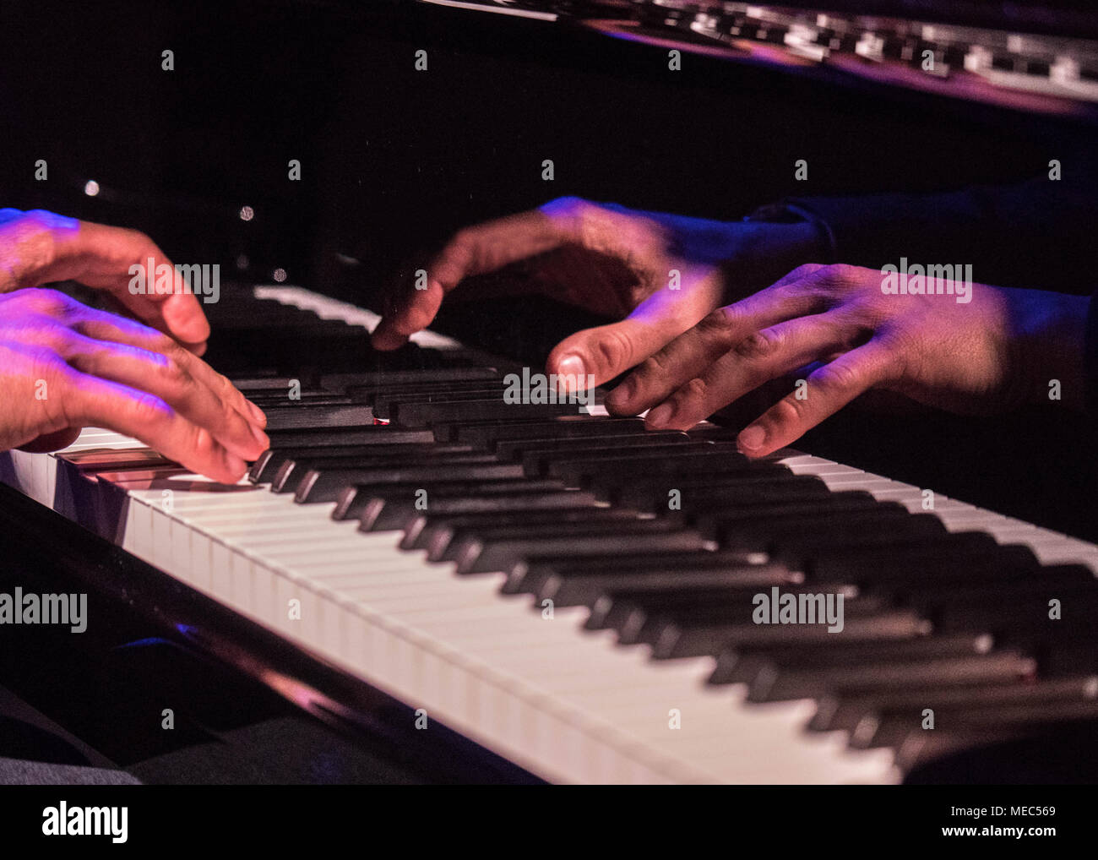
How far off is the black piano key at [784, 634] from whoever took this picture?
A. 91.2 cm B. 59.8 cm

B

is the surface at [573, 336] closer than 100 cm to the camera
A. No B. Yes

B

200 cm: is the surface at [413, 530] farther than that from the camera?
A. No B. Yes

A

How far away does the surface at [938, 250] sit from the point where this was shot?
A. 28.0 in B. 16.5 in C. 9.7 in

A

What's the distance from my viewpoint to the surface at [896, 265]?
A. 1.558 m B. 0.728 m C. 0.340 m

B

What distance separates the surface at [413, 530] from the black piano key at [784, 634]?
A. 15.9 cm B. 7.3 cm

A

